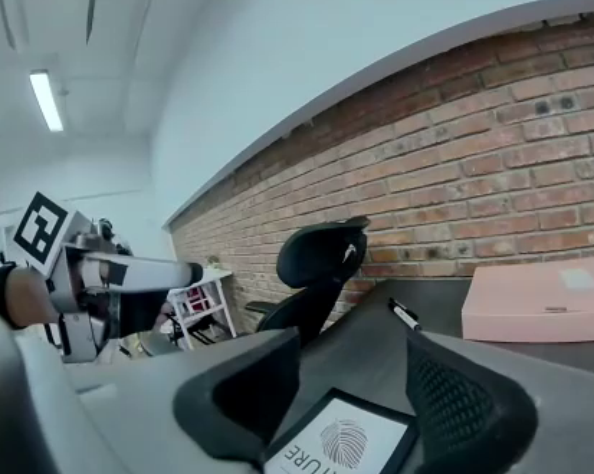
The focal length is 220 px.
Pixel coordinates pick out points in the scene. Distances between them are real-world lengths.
- Please give distance of the spot at pixel (469, 295) from the spot at pixel (414, 178).
- 384 mm
- How far are the spot at pixel (466, 316) and the spot at pixel (521, 191) from each other?
- 376 mm
- What's the z-distance of the spot at pixel (192, 230) from the camera?
- 2458 mm
- distance camera the spot at pixel (469, 295)
- 333 mm
- i need the depth for the spot at pixel (494, 257)
- 438 mm
- So how far away from us is the spot at pixel (521, 191) in this picture?
- 355 mm
- How long would a straight line from the spot at pixel (494, 257) to the spot at pixel (545, 316) be?
- 311 mm
